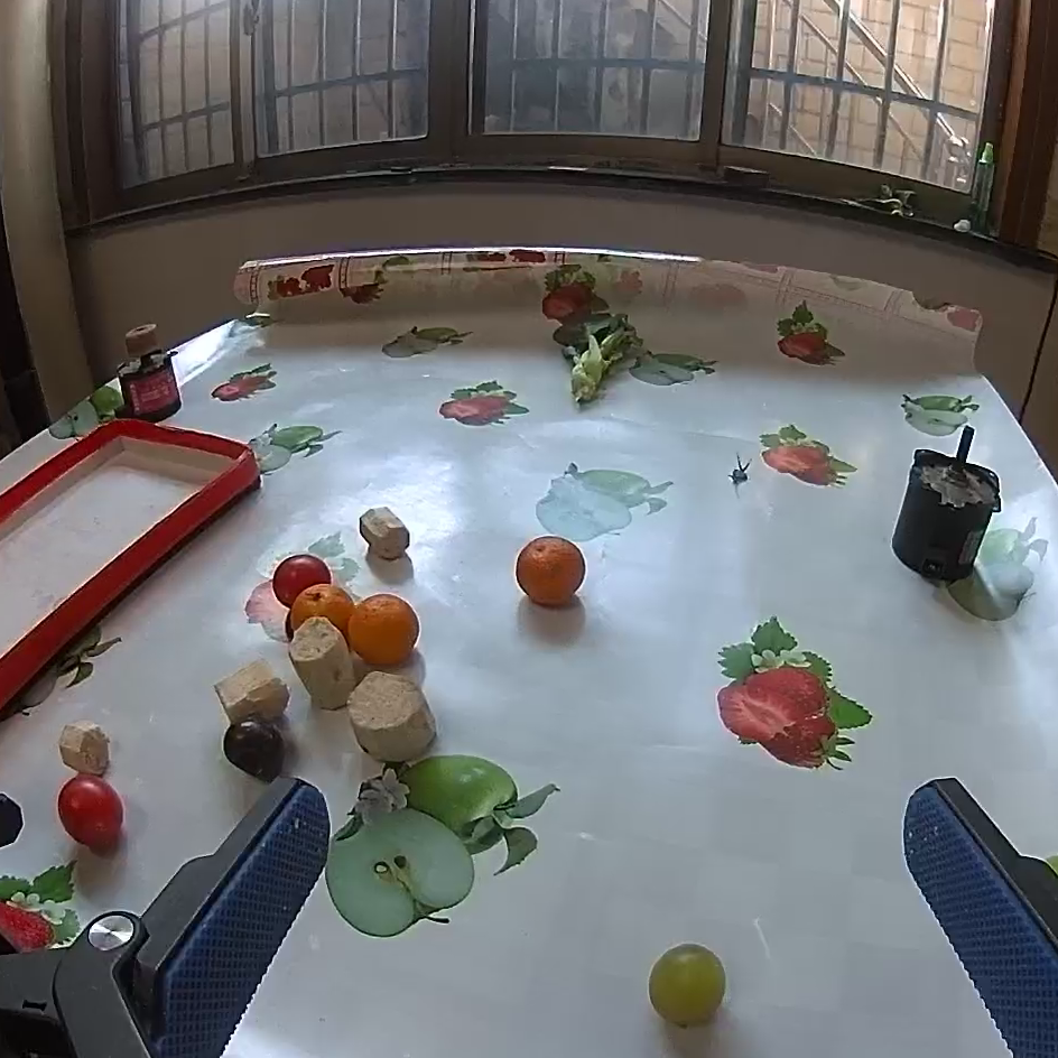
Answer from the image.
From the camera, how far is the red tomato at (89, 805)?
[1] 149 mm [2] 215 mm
[2] 215 mm
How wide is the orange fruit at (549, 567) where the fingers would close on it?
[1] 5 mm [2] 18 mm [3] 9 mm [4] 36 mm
[4] 36 mm
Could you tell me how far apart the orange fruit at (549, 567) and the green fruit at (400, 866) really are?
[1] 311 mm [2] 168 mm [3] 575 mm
[2] 168 mm
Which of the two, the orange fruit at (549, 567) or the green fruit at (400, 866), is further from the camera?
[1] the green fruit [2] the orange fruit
[2] the orange fruit
